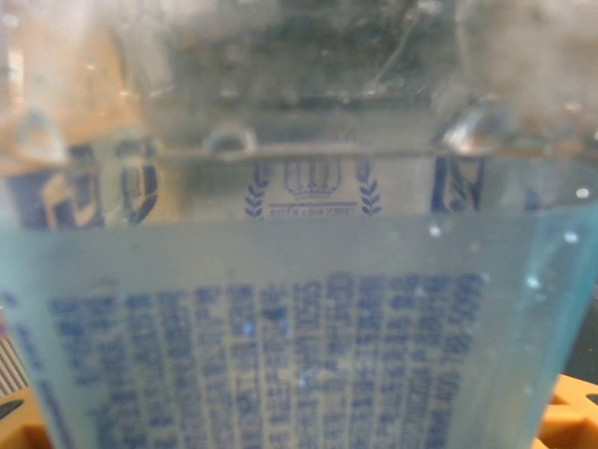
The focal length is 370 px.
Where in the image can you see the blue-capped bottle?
(299,319)

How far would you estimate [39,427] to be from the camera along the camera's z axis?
0.192ft

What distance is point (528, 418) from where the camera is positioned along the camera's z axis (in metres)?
0.06

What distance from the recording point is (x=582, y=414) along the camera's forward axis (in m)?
0.06
